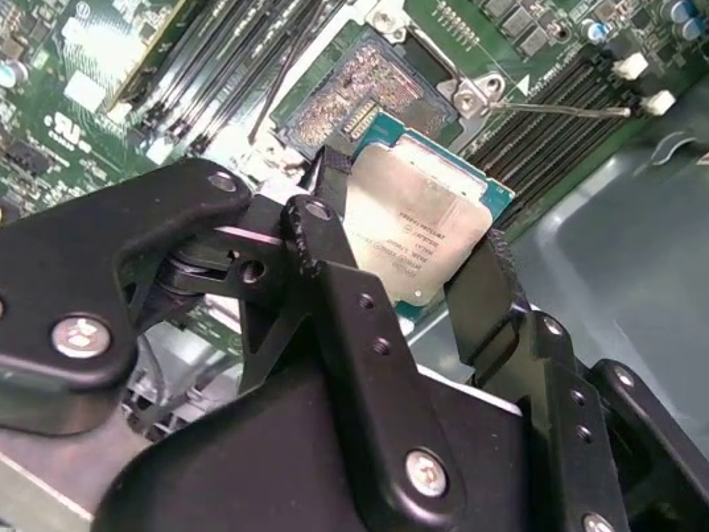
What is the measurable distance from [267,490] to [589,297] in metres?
0.168

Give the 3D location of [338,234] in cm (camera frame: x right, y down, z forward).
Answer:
(-0.3, -0.7, 11.0)

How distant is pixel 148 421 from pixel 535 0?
0.285 m

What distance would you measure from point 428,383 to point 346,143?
6.06 inches

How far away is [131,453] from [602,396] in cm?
9.3

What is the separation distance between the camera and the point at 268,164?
0.227 m

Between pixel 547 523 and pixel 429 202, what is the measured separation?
0.091 m

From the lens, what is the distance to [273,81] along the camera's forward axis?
21.1 cm

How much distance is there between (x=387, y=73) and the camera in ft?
0.685

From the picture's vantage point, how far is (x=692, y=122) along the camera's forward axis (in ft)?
0.669

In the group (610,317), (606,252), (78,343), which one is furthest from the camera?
(606,252)

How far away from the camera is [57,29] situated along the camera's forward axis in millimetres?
203

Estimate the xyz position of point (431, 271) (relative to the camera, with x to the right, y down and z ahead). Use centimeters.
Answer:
(2.3, 0.2, 15.7)

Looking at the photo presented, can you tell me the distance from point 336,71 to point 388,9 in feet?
0.103

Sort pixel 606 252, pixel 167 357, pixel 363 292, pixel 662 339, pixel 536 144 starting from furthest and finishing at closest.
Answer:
pixel 167 357
pixel 536 144
pixel 606 252
pixel 662 339
pixel 363 292

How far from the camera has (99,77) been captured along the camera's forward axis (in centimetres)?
21.2

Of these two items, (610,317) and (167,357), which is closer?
(610,317)

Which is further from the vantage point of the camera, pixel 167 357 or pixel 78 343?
pixel 167 357

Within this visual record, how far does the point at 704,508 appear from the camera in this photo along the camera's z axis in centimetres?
8.9

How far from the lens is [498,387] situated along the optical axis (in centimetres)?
11.4

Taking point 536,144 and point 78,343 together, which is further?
point 536,144

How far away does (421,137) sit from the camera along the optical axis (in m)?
0.139

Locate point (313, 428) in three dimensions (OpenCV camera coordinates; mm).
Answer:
(-5, 22, 72)
